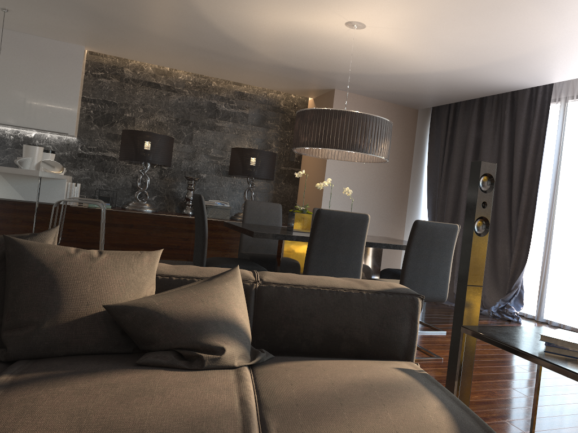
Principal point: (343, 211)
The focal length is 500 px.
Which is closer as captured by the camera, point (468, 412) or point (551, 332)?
point (468, 412)

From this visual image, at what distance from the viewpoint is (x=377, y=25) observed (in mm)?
4048

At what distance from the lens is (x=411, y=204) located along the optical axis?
23.0 feet

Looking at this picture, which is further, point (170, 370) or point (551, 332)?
point (551, 332)

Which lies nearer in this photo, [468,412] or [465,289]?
[468,412]

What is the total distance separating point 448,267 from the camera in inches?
137

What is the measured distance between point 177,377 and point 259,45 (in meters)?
4.15

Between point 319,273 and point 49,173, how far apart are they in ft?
8.47

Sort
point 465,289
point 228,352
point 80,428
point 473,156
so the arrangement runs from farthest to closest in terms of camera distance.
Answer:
point 473,156 → point 465,289 → point 228,352 → point 80,428

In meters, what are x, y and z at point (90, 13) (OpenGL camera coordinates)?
(-2.32, 1.82, -4.55)

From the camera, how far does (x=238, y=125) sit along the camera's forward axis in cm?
680

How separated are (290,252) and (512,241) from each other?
2942mm

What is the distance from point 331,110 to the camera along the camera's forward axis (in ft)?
12.2

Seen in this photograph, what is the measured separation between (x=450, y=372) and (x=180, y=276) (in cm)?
132

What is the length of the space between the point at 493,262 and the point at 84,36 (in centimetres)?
521

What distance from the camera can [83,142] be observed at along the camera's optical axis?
604 cm

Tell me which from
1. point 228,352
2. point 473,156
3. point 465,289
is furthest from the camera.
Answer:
point 473,156

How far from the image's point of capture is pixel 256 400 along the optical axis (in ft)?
4.51

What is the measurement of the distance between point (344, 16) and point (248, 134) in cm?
324

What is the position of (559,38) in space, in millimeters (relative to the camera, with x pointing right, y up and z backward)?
(1690, 1354, -3882)

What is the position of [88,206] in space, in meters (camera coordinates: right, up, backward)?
(-2.80, 0.05, -5.45)

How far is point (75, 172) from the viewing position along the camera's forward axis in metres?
6.02

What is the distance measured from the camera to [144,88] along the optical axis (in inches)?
248
